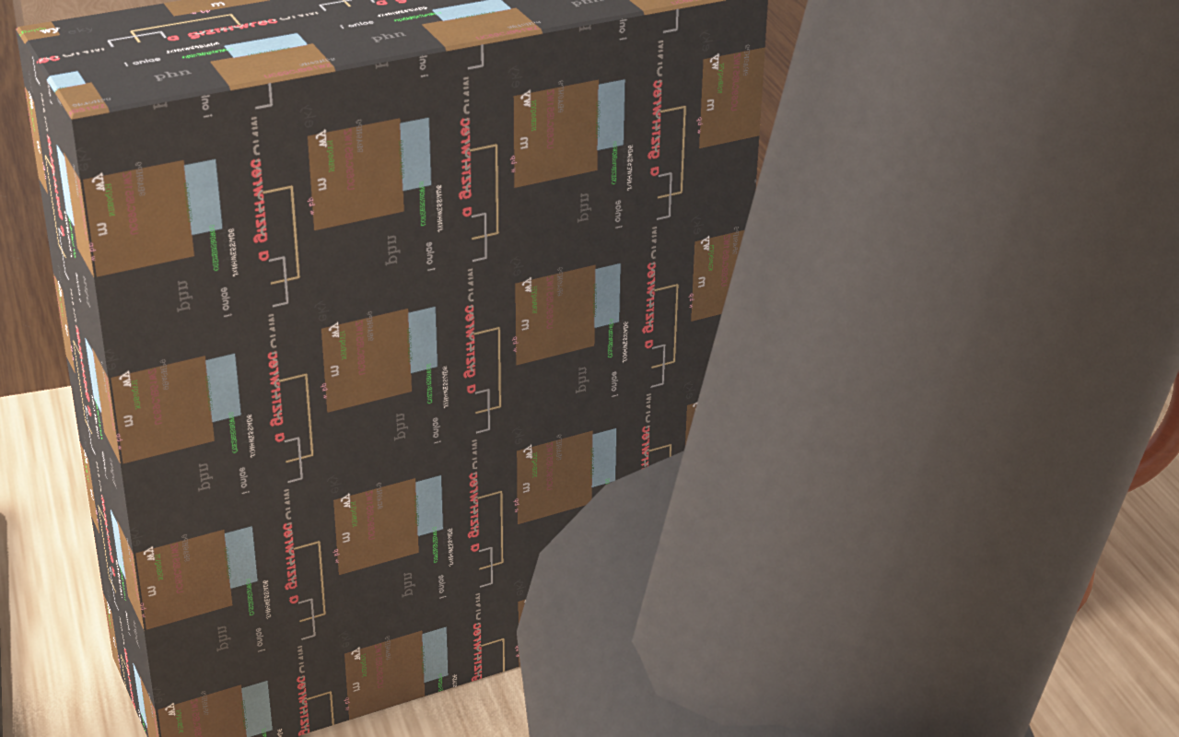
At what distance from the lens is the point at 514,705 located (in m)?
0.575

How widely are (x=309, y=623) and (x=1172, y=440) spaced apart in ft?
0.918

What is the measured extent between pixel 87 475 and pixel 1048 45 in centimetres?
34.2

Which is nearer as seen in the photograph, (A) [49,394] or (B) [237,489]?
(B) [237,489]

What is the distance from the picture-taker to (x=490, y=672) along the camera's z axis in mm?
584

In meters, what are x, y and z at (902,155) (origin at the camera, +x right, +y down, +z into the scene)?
(0.048, -0.033, 0.303)

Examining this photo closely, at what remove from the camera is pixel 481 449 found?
0.539m

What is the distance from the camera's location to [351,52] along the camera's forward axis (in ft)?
1.541

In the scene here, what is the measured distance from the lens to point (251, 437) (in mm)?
503

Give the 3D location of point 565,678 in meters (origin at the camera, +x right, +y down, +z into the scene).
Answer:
(-0.005, 0.064, 0.406)

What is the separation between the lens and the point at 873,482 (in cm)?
32.9

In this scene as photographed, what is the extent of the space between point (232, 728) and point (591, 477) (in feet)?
0.400

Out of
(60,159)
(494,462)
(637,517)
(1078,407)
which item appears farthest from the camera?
(494,462)

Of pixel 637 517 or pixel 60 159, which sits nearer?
pixel 637 517

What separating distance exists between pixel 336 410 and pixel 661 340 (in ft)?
0.312

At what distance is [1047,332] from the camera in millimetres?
310

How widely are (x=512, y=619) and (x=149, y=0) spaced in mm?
1413

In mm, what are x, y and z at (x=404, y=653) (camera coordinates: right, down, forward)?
(-53, 81, 564)

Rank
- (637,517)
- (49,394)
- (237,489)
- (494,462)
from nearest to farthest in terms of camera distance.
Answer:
(637,517), (237,489), (494,462), (49,394)

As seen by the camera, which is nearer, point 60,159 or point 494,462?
point 60,159

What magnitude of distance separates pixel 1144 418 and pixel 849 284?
6.0 centimetres

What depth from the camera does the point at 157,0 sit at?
187.0 cm

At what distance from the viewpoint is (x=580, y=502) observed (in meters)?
0.566
